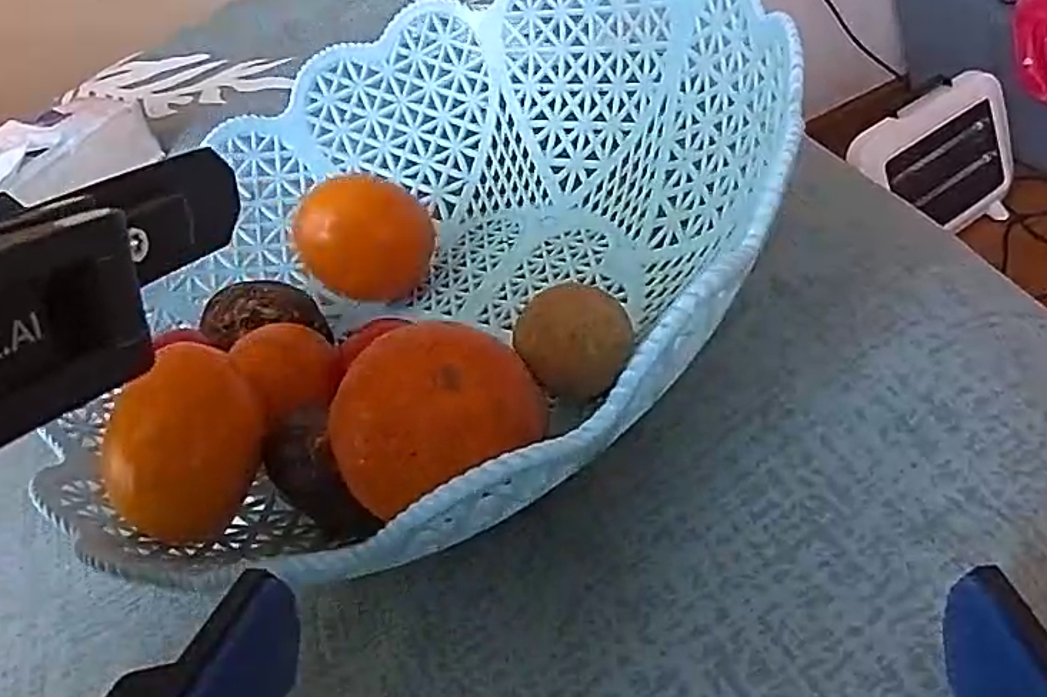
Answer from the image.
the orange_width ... 1.6 inches
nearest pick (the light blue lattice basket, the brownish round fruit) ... the brownish round fruit
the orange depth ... 9.2 inches
